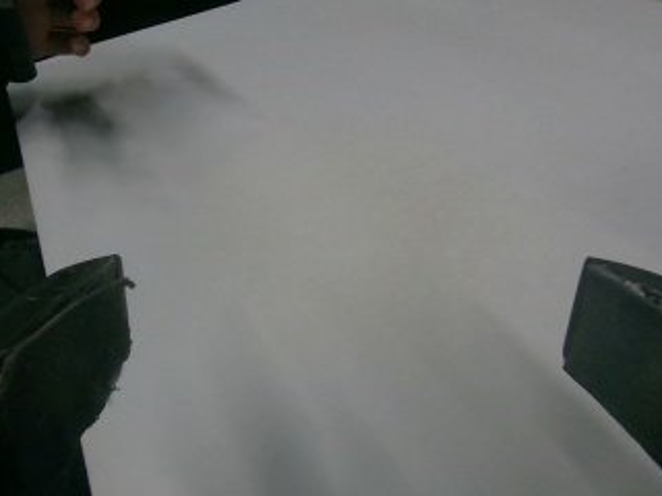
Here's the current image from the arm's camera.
Which one's nearer, the point at (x=472, y=120) or the point at (x=507, y=65)? The point at (x=472, y=120)
Which one's nearer, the point at (x=596, y=323) or the point at (x=133, y=106)? The point at (x=596, y=323)
Which one's nearer, the point at (x=321, y=263) or the point at (x=98, y=319)? The point at (x=98, y=319)
What distance separates the point at (x=516, y=184) from the camera? Roughly is fine. About 24 centimeters
